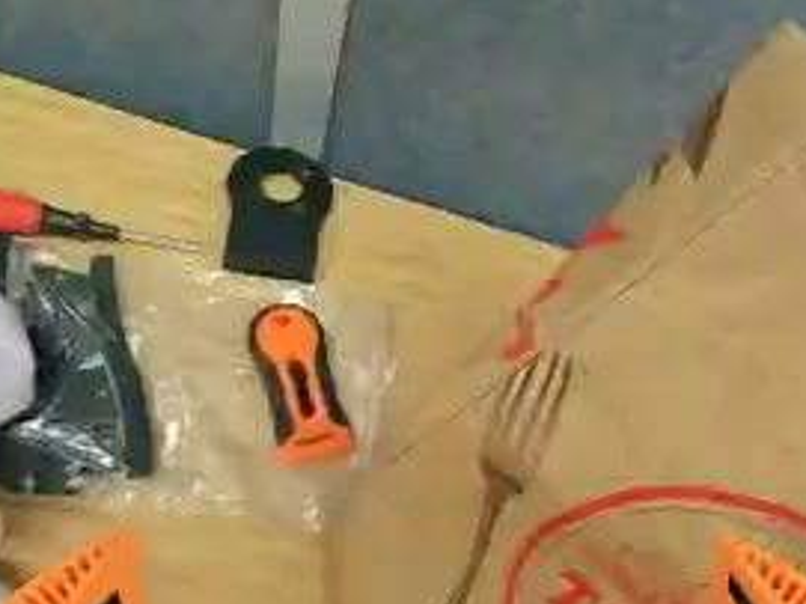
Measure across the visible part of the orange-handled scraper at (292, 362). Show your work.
Actual size ≈ 10.8 cm
Edges: (276, 303), (320, 461)
Size in pixels = √((320 − 276)² + (461 − 303)²) = 164 px
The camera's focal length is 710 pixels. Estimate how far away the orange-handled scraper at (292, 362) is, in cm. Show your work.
Distance = focal length × actual size ÷ size in pixels = 710 × 10.8 ÷ 164 = 46.8 cm
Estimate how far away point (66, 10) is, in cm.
47.9
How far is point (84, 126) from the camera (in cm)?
49.9
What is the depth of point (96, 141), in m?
0.497
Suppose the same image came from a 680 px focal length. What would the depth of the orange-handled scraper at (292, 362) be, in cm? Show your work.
Distance = focal length × actual size ÷ size in pixels = 680 × 10.8 ÷ 164 = 44.8 cm
